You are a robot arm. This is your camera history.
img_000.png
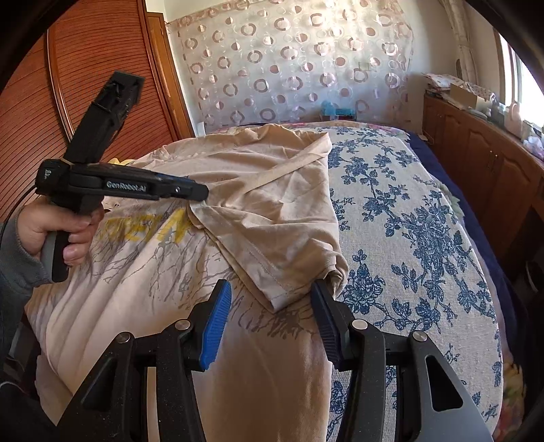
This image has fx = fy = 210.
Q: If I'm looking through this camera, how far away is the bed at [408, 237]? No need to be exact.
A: Its depth is about 0.14 meters.
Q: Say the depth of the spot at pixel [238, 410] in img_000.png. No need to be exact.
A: It's 0.08 meters away.
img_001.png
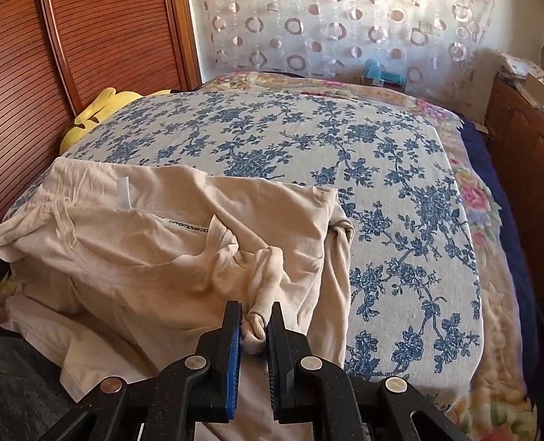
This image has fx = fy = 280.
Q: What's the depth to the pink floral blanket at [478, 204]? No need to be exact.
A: Estimated at 0.67 meters.
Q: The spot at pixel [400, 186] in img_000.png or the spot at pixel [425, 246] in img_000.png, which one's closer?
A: Going with the spot at pixel [425, 246] in img_000.png.
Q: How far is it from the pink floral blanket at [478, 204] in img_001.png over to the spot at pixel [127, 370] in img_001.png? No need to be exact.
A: About 0.91 meters, straight-line.
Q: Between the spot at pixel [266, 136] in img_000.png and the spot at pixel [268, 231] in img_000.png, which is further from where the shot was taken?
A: The spot at pixel [266, 136] in img_000.png is further.
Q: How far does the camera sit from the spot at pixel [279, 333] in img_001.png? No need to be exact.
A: It's 0.09 meters away.
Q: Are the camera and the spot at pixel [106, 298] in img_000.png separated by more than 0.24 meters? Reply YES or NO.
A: NO.
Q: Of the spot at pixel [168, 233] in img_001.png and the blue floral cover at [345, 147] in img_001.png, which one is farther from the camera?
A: My answer is the blue floral cover at [345, 147] in img_001.png.
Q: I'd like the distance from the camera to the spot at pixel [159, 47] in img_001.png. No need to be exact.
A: It's roughly 1.11 meters from the lens.
